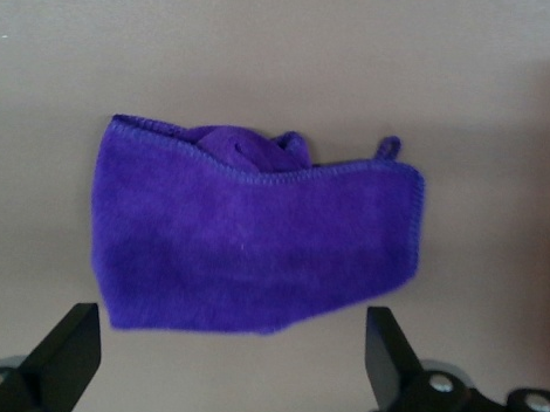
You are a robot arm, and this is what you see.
how far r the fingers from the cloth located at column 254, row 232
Give it in centimeters. Return JSON.
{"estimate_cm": 9}
